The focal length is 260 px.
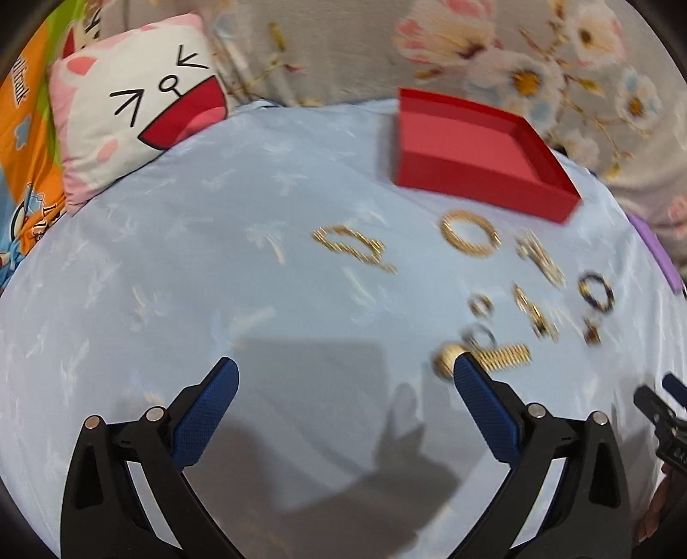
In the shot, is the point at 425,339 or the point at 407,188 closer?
the point at 425,339

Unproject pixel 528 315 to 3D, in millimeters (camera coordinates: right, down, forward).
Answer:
(148, 29, 172)

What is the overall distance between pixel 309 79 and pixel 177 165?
30.6 centimetres

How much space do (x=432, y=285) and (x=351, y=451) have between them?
0.413ft

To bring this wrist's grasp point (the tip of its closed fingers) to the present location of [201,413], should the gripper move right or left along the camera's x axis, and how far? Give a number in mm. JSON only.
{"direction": "left", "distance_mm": 49}

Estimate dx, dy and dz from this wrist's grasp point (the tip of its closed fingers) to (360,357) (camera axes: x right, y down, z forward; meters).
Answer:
(0.010, 0.011, 0.018)

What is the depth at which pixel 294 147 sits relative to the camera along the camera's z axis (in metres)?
0.314

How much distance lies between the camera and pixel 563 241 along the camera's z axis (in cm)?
23.8

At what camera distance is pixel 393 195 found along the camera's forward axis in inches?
10.23

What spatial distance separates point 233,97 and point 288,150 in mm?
326

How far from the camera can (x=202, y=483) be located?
3.63 inches

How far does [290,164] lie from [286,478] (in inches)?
12.08

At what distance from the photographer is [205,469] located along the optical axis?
0.098 metres

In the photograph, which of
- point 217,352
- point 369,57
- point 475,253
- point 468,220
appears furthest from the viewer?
point 369,57

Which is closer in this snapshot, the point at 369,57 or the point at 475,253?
the point at 475,253

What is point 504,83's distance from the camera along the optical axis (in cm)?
32.8

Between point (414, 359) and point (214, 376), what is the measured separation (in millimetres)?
111

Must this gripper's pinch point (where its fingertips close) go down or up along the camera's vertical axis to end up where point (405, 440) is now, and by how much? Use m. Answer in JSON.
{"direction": "down", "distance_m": 0.050}

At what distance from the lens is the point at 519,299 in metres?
0.182

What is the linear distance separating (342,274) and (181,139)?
0.389 metres

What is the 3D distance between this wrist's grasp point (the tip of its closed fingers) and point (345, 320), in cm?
3.6

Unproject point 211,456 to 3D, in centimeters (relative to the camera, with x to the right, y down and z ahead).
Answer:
(-7.0, 9.4, 10.4)

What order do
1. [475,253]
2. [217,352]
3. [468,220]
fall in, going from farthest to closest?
[468,220]
[475,253]
[217,352]

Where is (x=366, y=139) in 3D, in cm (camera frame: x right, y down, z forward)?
(3.3, -19.9, 34.0)

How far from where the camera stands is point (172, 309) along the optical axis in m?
0.159

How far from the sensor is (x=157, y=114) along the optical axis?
27.8cm

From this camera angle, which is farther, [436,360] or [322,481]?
[436,360]
